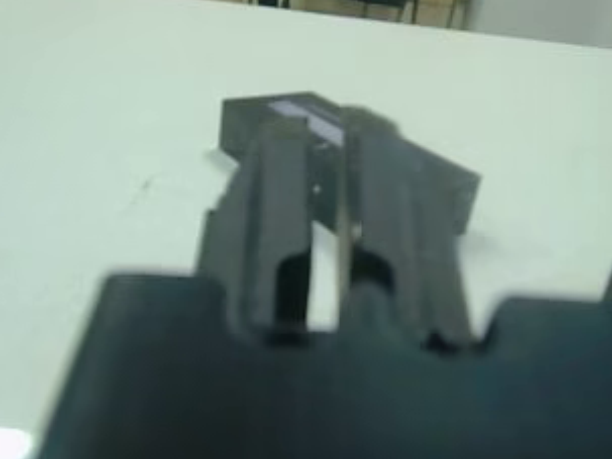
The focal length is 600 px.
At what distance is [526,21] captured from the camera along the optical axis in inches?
94.89

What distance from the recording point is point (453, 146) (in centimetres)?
32.6

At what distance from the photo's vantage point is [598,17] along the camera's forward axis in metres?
2.364

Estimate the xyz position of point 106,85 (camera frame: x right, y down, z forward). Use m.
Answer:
(-0.115, -0.083, 0.340)

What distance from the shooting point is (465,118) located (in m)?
0.369

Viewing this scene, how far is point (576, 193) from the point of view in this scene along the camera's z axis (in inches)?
11.42

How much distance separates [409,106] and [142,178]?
0.640 ft

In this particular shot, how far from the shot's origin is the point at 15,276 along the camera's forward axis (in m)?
0.188

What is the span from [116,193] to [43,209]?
28mm

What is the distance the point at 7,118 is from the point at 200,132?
91 millimetres

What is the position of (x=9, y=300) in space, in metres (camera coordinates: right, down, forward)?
(-0.086, 0.020, 0.179)

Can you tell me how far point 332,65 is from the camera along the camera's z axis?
0.440m

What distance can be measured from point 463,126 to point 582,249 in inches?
5.31

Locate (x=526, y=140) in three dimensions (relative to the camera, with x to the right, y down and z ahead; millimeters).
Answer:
(132, -53, 349)

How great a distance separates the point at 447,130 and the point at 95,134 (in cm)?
19.6

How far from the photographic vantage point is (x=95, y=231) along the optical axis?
0.214 m

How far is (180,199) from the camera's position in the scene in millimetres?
240
